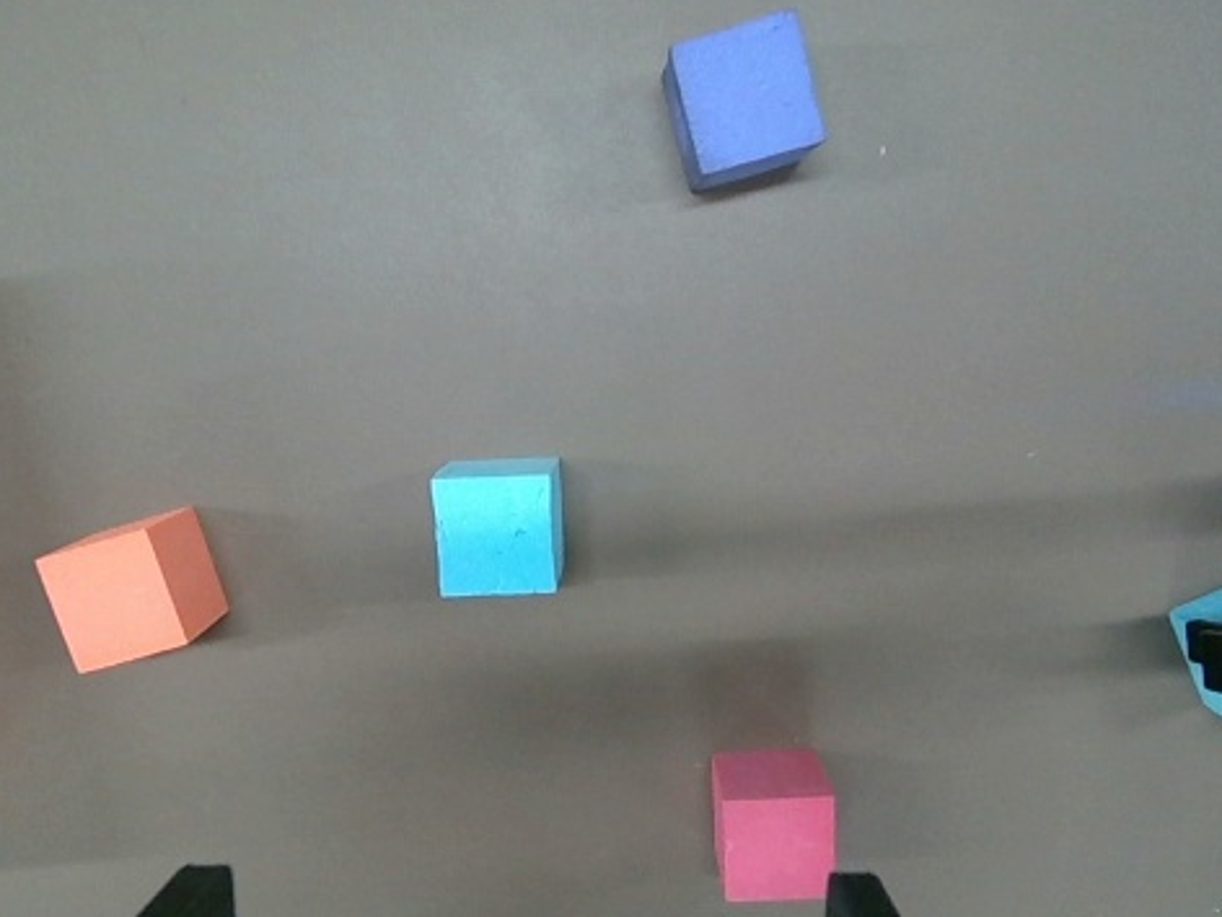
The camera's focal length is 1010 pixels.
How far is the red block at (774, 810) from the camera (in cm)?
52.5
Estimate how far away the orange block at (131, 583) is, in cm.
49.7
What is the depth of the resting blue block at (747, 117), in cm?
43.9
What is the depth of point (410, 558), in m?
0.553
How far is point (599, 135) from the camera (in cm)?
51.0
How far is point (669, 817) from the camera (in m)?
0.581
